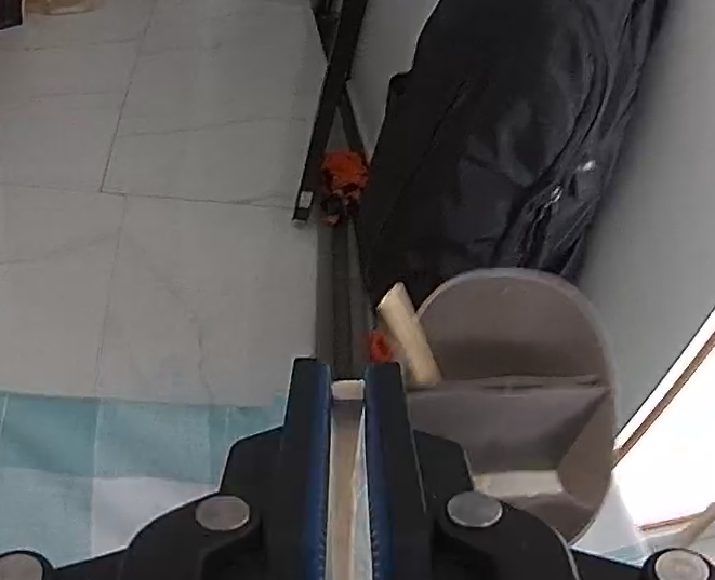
* **grey-and-white divided utensil holder (x, y):** (520, 401)
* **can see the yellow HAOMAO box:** No.
* **the point at (545, 8) range from camera:** 0.46 m.
